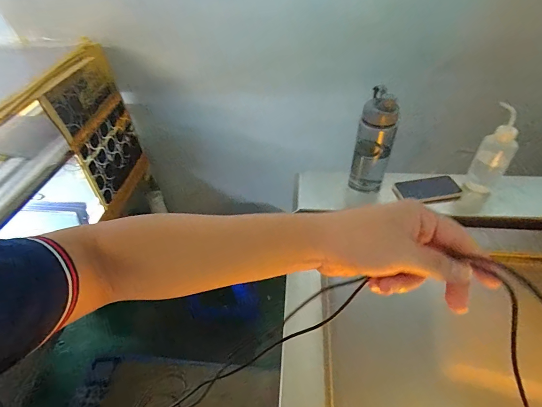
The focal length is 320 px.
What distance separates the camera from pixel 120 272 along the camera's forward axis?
309mm

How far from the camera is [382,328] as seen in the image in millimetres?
814

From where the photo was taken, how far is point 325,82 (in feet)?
5.06

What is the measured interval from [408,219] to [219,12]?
3.827 feet

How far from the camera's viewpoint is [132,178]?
139.0cm

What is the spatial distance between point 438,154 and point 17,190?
5.402 feet

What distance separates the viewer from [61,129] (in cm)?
98.6

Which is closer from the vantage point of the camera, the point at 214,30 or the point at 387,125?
the point at 387,125

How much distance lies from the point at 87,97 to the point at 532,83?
63.80 inches

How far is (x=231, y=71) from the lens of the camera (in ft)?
4.65

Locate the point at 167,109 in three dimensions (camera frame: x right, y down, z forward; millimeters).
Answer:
(-487, -443, 1484)

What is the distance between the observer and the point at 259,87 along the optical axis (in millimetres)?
1504

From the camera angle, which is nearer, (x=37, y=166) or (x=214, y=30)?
(x=37, y=166)

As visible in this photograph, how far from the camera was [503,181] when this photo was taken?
847 millimetres

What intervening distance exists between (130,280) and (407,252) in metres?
0.26

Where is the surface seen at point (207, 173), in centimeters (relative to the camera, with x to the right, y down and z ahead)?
(-35.7, -17.0, 176.8)

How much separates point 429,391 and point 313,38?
4.494 ft

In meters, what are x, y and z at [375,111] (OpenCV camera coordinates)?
(0.231, -0.204, 0.700)

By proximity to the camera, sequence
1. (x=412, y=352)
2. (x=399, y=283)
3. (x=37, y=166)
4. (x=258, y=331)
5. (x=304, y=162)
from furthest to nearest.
(x=304, y=162) > (x=37, y=166) > (x=412, y=352) > (x=258, y=331) > (x=399, y=283)

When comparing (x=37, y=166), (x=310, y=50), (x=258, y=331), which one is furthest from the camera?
(x=310, y=50)

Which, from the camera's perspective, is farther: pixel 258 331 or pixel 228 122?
pixel 228 122

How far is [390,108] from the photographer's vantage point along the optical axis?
0.70m

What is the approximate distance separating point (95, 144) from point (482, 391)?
131.3 centimetres
